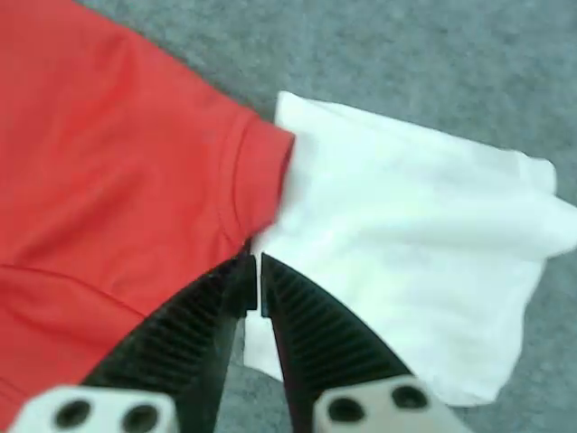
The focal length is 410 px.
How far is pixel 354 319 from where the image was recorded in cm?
10.2

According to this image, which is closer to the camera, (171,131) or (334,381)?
(334,381)

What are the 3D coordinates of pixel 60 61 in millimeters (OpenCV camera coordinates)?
(-109, -74, 195)

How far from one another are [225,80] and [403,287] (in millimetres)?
144

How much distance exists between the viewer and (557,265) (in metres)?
0.269

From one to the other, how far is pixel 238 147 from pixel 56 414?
0.481ft

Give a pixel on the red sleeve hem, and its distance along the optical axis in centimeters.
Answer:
[261, 180], 20.2 centimeters

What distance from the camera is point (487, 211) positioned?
0.718 feet

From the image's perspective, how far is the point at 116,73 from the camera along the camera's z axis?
20.0cm

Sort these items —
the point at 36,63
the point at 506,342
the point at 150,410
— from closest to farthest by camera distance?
the point at 150,410, the point at 36,63, the point at 506,342

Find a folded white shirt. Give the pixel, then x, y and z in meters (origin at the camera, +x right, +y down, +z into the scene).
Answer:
(406, 251), at (0.063, 0.019, 0.222)

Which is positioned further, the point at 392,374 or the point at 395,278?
the point at 395,278

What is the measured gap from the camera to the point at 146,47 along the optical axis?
201 mm

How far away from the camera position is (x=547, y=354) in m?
0.277

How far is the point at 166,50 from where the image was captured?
205 mm

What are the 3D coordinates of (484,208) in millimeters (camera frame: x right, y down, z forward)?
(103, -4, 219)

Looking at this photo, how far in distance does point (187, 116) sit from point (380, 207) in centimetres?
11.0

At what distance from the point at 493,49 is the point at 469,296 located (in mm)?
143

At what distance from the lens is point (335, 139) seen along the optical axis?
0.705ft
